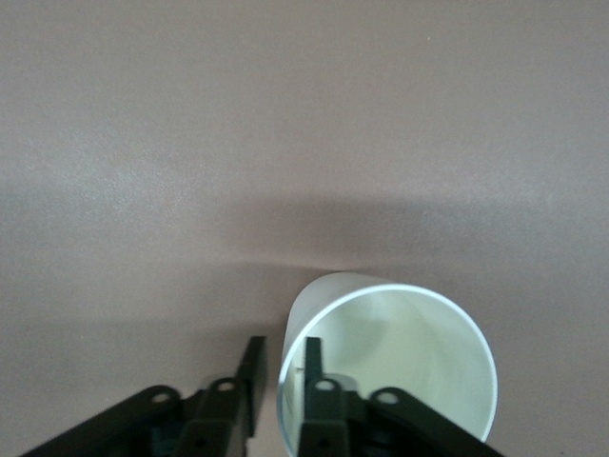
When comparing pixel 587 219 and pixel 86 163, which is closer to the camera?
pixel 86 163

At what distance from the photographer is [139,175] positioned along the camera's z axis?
187 millimetres

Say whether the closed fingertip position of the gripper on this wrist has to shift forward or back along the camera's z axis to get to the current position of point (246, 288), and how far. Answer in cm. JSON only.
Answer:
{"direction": "forward", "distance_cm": 3.3}

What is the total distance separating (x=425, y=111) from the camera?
203 mm

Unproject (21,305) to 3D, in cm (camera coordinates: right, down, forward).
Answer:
(-14.4, 3.7, 18.5)

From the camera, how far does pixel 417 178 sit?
0.672ft

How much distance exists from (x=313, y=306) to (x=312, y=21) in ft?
0.485

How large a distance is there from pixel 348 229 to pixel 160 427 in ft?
0.426

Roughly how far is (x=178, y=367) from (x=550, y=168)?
23.8cm

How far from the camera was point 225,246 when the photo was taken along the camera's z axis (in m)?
0.195

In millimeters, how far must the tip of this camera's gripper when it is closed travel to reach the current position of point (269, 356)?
39

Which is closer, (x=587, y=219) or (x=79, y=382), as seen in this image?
(x=79, y=382)

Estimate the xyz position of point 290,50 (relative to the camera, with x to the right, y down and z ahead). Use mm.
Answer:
(-9, -95, 192)

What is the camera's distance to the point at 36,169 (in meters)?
0.181

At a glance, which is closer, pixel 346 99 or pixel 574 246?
pixel 346 99

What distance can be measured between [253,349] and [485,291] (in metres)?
0.143

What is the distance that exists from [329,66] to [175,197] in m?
0.106

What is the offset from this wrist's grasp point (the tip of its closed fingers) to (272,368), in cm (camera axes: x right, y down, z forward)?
(-0.9, 1.3, 3.8)

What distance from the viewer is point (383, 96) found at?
19.9 cm

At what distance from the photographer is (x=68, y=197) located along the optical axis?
0.184 meters

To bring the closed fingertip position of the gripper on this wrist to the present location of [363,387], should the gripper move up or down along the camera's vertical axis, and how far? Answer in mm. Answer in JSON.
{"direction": "down", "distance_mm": 19}

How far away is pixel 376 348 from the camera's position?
0.665 feet

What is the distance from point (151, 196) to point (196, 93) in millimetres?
57

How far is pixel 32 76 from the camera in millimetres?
178

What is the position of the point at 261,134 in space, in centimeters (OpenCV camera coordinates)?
(-2.4, -5.1, 19.3)
